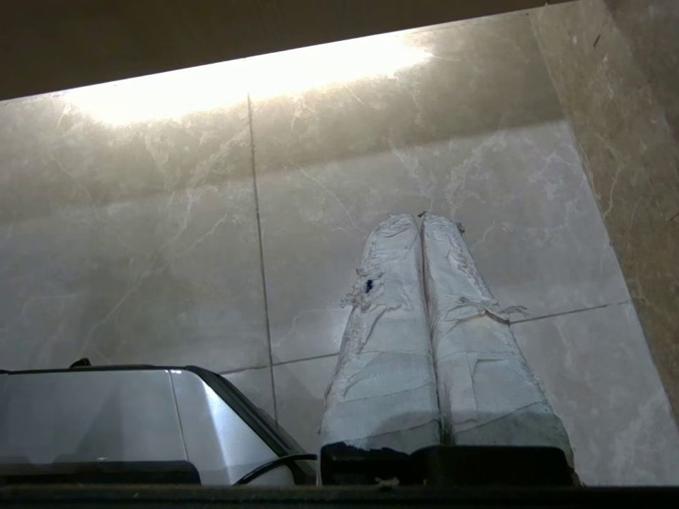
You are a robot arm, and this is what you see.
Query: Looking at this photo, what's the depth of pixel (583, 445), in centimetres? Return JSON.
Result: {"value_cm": 60.0}
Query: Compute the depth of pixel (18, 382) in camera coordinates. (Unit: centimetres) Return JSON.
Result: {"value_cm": 48.0}
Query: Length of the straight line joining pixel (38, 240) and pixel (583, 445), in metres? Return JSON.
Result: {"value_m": 0.932}
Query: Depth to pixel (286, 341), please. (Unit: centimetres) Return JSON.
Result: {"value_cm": 70.1}
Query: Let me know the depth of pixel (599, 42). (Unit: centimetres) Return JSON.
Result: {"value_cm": 62.3}
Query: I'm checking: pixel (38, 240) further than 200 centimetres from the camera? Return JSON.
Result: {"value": false}
